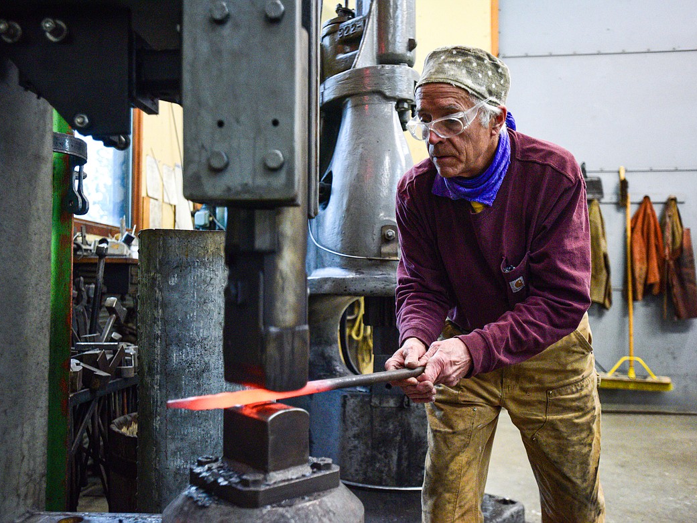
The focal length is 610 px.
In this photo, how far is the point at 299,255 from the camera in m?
0.83

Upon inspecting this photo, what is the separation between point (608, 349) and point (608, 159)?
1.61 meters

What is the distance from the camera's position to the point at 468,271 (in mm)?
1646

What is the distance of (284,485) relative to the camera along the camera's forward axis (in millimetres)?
835

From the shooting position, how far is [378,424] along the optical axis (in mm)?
2314

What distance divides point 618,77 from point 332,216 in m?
4.05

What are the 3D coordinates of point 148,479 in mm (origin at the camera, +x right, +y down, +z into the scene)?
(-561, 610, 1704)

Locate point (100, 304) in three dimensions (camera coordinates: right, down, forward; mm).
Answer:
(-1254, 219, 3071)

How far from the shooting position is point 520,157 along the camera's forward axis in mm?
1574

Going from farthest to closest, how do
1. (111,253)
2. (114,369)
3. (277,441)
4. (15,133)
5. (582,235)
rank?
(111,253) → (114,369) → (582,235) → (15,133) → (277,441)

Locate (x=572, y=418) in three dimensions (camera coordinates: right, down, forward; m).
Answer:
(0.59, 0.41, 1.63)

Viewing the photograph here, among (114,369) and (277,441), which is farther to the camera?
(114,369)

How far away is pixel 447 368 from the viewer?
1406 millimetres

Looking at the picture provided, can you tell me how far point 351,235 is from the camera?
88.3 inches

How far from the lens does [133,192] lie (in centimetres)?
436

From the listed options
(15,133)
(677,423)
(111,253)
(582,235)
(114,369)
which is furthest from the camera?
(677,423)

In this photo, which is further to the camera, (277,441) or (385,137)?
(385,137)

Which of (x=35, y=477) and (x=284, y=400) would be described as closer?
(x=35, y=477)

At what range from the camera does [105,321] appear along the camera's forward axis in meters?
3.38

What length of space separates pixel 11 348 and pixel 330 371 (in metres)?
1.54

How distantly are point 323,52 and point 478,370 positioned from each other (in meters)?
1.64

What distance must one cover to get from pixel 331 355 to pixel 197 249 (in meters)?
0.97

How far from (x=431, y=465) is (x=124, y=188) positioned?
342 cm
